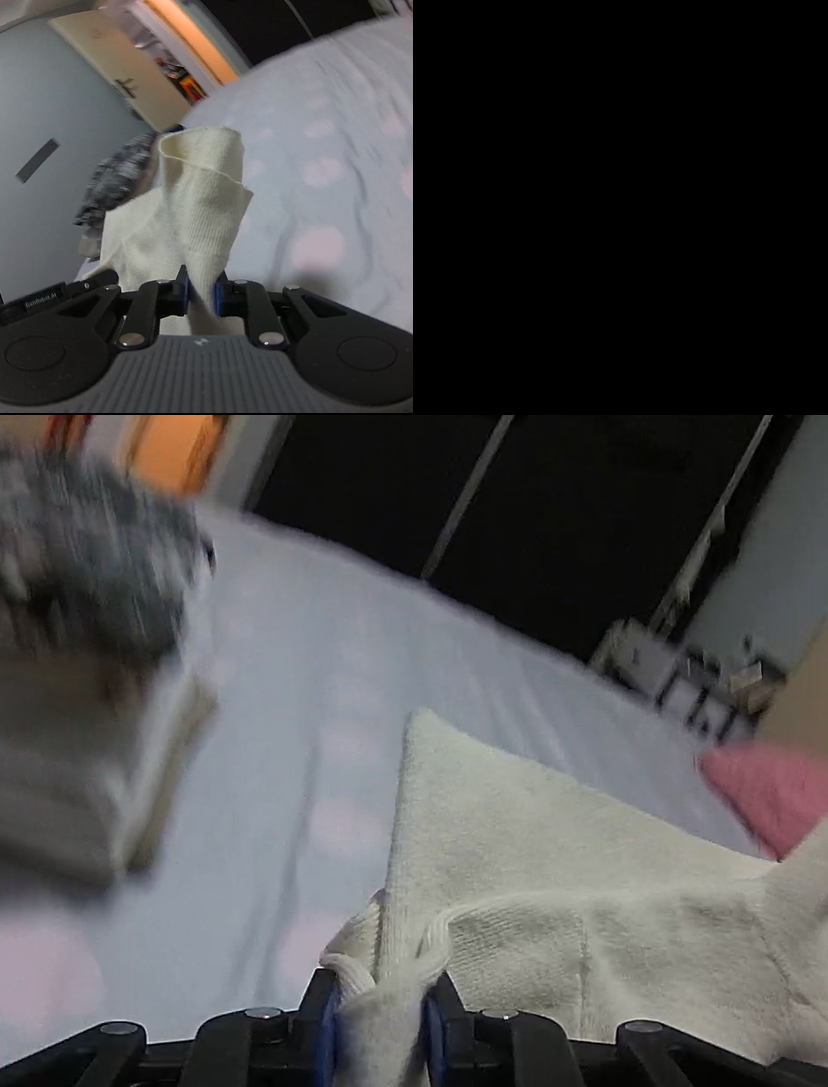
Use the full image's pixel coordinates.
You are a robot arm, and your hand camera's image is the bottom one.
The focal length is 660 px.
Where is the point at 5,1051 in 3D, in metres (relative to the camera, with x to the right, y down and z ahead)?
(-0.181, 0.128, 0.228)

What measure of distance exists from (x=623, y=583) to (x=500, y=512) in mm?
554

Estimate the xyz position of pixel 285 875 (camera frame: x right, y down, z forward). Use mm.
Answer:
(-86, 83, 433)

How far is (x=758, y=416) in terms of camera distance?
2.146 metres

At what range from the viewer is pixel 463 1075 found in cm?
8.9

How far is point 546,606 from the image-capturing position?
8.194 ft

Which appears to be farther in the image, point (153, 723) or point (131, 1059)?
point (153, 723)

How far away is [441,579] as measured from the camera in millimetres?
2462

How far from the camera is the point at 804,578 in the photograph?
1966 mm

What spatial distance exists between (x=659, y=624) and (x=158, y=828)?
2526 mm

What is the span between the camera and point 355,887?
46.0 cm

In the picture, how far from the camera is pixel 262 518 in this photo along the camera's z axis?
7.709 ft

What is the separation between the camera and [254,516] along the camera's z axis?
234.1cm

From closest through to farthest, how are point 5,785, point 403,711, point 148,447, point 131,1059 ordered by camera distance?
point 131,1059 < point 5,785 < point 403,711 < point 148,447

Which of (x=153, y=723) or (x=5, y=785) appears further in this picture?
(x=153, y=723)

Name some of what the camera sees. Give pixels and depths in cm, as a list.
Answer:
- bed [338, 661]: 85.8 cm

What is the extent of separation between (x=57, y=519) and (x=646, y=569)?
2467 mm

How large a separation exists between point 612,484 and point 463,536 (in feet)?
2.009
